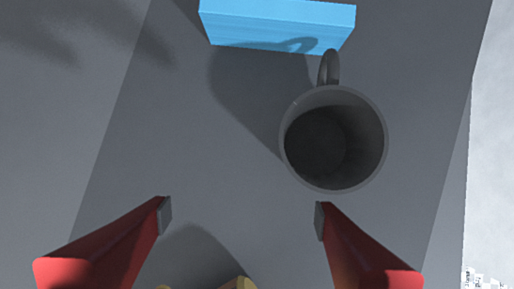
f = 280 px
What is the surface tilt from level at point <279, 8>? 0 deg
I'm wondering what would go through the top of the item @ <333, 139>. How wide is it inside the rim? 73 mm
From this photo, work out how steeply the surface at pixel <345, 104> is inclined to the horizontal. 84 deg
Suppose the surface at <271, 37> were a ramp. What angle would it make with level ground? 90 deg
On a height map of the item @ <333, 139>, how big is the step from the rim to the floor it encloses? 67 mm
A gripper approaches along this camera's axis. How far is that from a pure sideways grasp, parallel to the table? 86 deg
